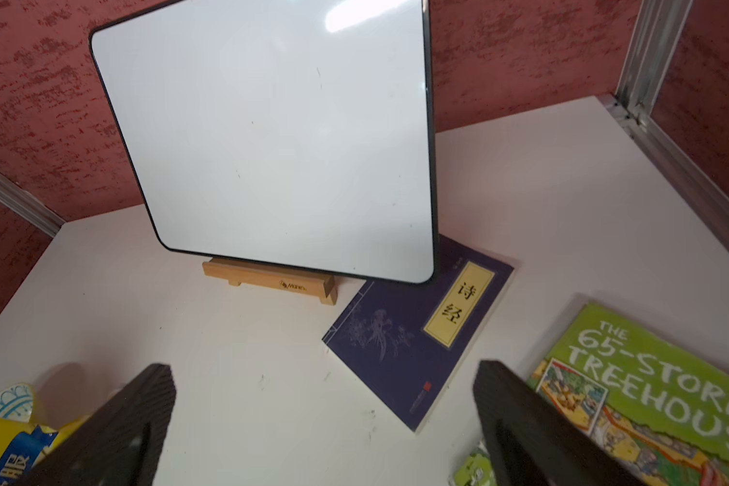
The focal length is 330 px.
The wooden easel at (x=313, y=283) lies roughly 279 millimeters from the fingertips.
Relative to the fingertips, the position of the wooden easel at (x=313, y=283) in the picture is higher.
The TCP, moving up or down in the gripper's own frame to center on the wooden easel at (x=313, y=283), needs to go 161 millimeters down.
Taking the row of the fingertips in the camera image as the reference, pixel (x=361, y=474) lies below it.
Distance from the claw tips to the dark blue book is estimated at 283 millimeters.
